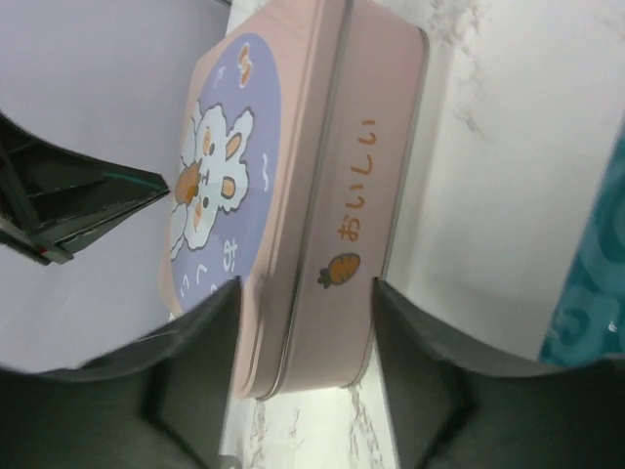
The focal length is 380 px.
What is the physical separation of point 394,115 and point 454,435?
5.12 inches

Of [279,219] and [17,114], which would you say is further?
[17,114]

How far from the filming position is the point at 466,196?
147 mm

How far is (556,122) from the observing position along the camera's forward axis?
122 millimetres

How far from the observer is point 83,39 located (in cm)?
42.2

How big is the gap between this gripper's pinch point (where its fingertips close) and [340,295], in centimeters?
2.0

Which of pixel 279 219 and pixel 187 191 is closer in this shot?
pixel 279 219

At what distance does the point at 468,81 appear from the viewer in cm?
15.3

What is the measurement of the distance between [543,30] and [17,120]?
0.49m

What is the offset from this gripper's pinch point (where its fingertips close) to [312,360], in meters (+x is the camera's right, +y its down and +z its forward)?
(0.002, 0.032, 0.013)

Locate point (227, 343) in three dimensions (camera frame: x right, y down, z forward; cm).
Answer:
(-2.6, 3.4, 11.8)

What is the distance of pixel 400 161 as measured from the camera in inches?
6.64

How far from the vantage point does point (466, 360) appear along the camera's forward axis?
2.88 inches

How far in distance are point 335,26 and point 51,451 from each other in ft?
0.49

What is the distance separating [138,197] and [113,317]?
12.96 inches

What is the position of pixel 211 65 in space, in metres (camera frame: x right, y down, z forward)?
(-0.065, -0.110, 0.248)

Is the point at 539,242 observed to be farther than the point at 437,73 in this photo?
No

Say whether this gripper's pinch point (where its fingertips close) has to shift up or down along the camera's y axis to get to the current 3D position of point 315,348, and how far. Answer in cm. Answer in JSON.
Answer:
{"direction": "down", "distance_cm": 2.7}

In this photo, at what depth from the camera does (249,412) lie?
27.4cm

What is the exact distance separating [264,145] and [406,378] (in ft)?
0.36

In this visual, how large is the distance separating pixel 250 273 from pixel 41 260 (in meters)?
0.18

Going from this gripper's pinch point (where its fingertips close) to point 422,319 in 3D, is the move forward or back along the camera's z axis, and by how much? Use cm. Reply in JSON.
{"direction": "back", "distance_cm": 4.9}

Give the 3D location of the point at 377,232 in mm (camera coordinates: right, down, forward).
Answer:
(29, -1, 167)

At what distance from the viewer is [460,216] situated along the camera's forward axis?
0.486 ft

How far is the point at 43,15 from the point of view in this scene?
0.40 m

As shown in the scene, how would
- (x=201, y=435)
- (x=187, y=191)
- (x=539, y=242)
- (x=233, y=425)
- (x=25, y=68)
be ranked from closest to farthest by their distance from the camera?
(x=201, y=435), (x=539, y=242), (x=187, y=191), (x=233, y=425), (x=25, y=68)

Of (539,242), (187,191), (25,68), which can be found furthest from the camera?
(25,68)
